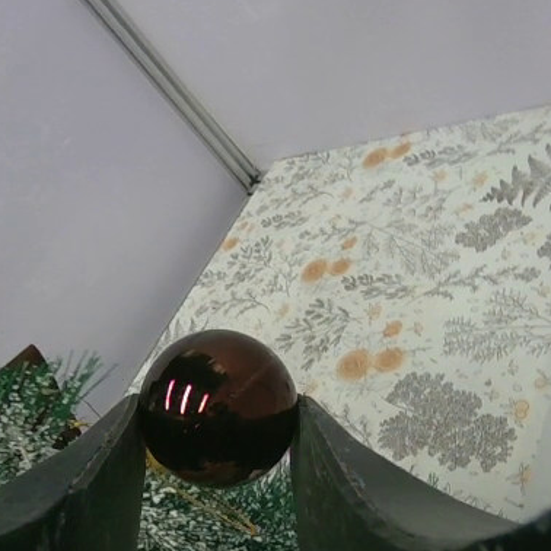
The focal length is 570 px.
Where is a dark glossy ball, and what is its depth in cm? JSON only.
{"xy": [217, 404], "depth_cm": 11.9}
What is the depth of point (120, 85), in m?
0.896
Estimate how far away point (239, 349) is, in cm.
12.7
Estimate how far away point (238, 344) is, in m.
0.128
